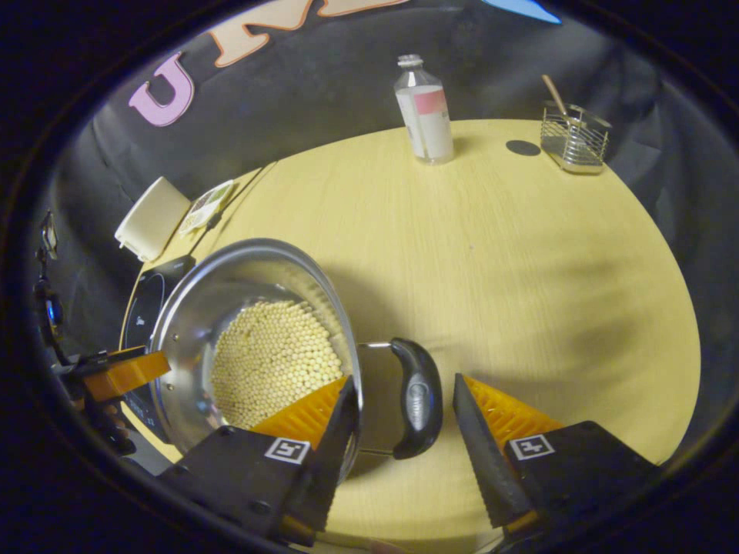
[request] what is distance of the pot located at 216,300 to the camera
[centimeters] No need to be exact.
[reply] It's 26 centimeters away.
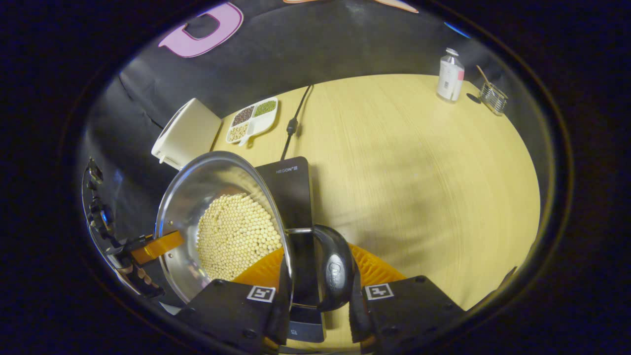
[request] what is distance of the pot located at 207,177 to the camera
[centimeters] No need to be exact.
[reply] It's 20 centimeters away.
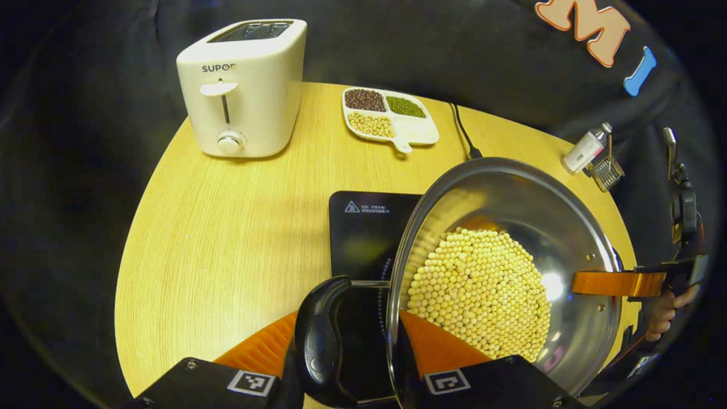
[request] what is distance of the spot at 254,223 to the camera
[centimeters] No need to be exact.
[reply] It's 23 centimeters away.
